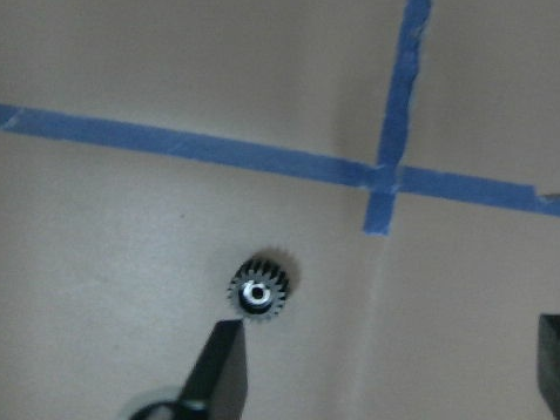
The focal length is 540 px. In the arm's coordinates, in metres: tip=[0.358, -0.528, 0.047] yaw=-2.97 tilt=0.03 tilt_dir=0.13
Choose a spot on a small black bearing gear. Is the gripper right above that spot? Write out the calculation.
Small black bearing gear: at (258, 288)
Going straight down, the gripper lands at: (385, 282)
Offset right in the image ≈ -0.048 m
Offset up in the image ≈ 0.000 m
Image right, in the arm's axes = (cos(yaw), sin(yaw)) = (cos(-2.97), sin(-2.97)) = (-0.985, -0.171)
Image up, in the arm's axes = (-sin(yaw), cos(yaw)) = (0.171, -0.985)
Move = offset right · image right + offset up · image up = -0.048 · (-0.985, -0.171) + 0.000 · (0.171, -0.985) = (0.047, 0.008) m
New position = tip + move = (0.358, -0.528) + (0.047, 0.008) = (0.405, -0.520) m
Distance to move = √(0.047² + 0.008²) = 0.048 m
Lined up (within 0.02 m)? 0.048 ≥ 0.02, so no
